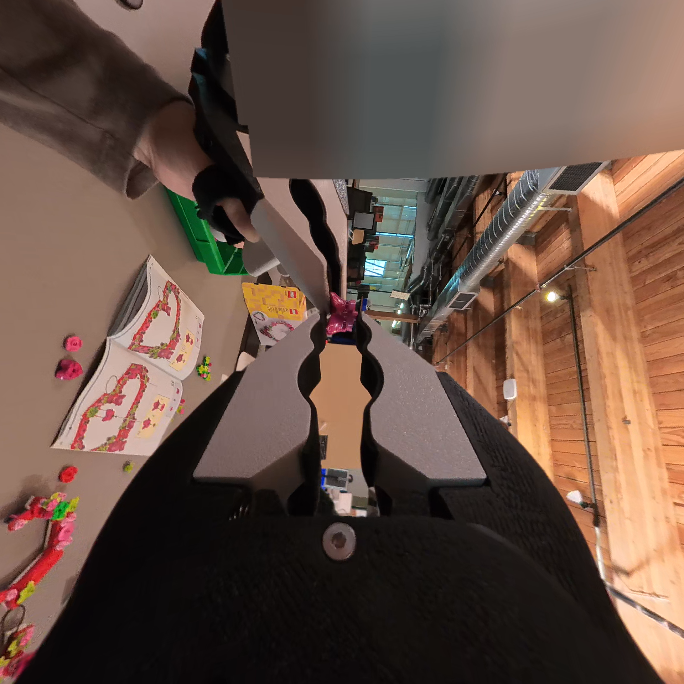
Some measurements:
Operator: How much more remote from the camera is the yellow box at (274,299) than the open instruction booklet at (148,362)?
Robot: Approximately 301 mm.
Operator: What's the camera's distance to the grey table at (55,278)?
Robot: 277 mm or so.
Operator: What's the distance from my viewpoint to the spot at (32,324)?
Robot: Roughly 262 mm.
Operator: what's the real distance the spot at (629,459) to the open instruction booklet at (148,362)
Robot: Straight line: 3082 mm.
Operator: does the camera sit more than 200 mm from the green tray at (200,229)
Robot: yes
